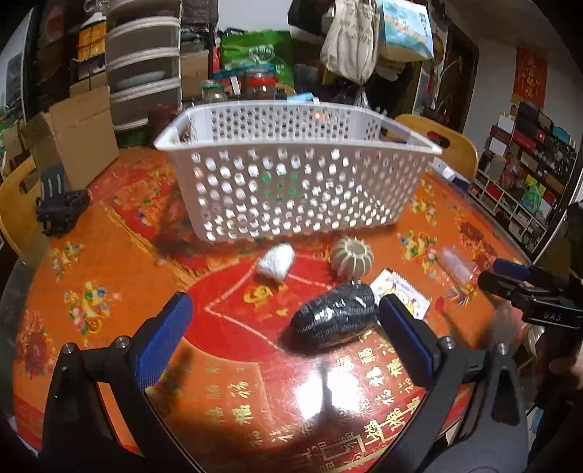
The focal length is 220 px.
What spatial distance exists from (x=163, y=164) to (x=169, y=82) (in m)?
0.295

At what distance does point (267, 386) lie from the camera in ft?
0.454

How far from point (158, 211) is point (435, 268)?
384 millimetres

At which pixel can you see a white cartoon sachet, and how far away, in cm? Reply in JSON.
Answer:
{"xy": [405, 293], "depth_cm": 19.5}

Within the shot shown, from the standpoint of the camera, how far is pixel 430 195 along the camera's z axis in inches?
14.90

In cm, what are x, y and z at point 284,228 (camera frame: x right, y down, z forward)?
(-0.2, -0.2, 23.8)

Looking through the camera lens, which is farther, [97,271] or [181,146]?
[97,271]

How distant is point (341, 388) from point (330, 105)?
39.0 cm

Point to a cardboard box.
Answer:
(77, 135)

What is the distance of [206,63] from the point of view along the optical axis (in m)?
0.759

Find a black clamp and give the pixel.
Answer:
(58,204)

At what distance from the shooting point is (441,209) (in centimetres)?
34.2

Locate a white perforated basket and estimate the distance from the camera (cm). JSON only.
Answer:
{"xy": [292, 175], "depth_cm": 18.7}

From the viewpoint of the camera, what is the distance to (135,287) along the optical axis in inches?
7.47

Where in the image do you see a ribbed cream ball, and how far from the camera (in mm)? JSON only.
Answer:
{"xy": [352, 257], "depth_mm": 198}

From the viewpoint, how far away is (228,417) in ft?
0.377

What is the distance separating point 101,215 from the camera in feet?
0.885

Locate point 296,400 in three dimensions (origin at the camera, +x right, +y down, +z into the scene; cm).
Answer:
(0.8, 12.6, 13.1)

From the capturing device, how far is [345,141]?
172mm

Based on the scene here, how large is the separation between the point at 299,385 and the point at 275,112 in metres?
0.362

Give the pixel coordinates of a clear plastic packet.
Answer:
(454, 262)

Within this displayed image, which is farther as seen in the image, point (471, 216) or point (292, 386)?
point (471, 216)

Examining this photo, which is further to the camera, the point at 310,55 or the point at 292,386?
the point at 310,55
